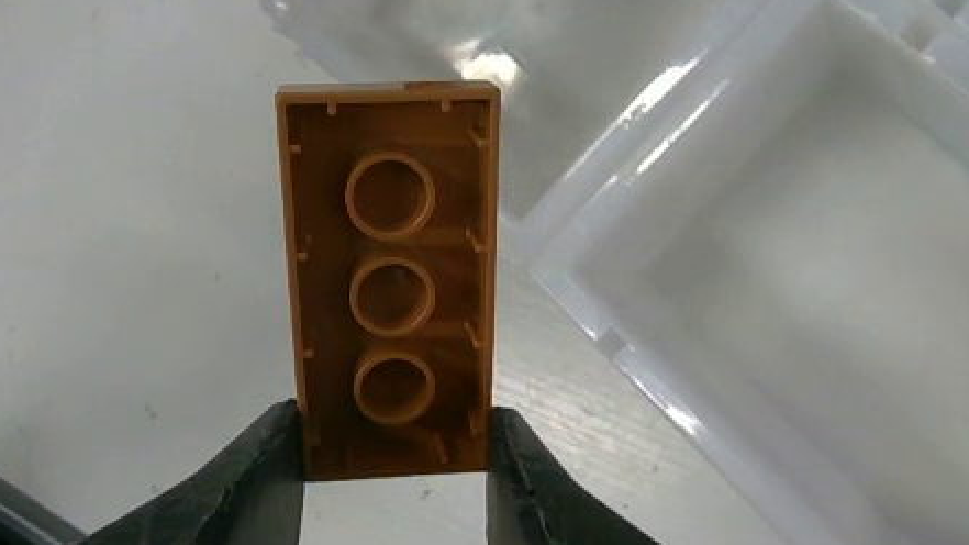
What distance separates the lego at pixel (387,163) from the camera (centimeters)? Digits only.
12

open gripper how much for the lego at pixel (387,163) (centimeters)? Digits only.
3

